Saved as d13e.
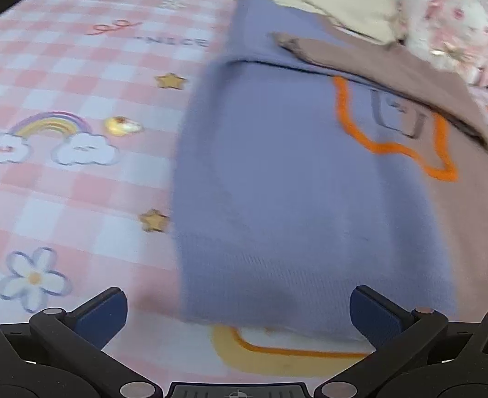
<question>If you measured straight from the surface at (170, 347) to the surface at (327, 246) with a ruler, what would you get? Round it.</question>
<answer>11 cm</answer>
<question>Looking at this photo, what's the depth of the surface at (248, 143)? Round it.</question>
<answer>24 cm</answer>
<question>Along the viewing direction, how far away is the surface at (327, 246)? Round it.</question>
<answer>20 cm</answer>
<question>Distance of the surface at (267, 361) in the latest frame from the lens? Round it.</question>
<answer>16 cm</answer>
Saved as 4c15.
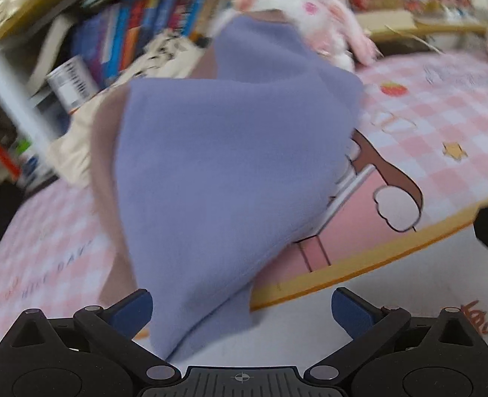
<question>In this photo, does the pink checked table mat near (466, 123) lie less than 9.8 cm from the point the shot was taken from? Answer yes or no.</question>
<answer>No</answer>
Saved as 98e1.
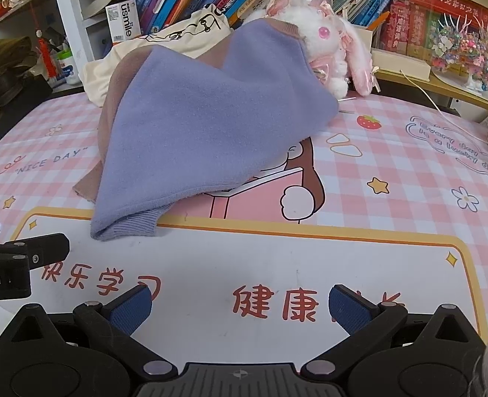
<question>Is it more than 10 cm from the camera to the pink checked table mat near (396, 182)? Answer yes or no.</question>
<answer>Yes</answer>
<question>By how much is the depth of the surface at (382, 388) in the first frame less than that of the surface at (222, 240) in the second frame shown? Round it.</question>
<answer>13 cm</answer>
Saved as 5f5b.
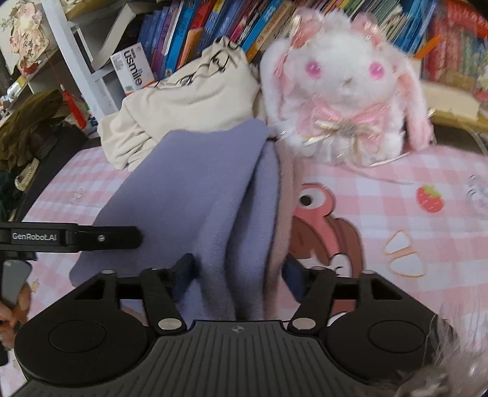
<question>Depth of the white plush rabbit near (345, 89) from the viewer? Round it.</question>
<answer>18 cm</answer>
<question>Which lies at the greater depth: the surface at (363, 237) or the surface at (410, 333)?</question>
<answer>The surface at (363, 237)</answer>
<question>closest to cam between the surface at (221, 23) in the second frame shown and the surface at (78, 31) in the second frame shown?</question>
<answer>The surface at (221, 23) in the second frame shown</answer>
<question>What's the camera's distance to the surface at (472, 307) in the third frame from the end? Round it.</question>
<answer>12 cm</answer>
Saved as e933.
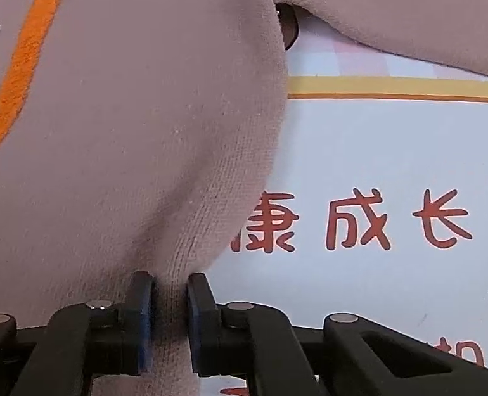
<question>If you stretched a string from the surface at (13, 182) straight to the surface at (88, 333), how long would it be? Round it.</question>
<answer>11 cm</answer>
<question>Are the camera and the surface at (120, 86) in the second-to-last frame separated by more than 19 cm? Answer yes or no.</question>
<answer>Yes</answer>
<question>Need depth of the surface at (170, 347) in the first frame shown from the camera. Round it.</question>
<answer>15 cm</answer>
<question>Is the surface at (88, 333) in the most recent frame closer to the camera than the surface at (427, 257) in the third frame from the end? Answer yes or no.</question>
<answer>Yes</answer>
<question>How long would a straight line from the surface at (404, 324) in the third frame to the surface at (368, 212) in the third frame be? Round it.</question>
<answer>19 cm</answer>
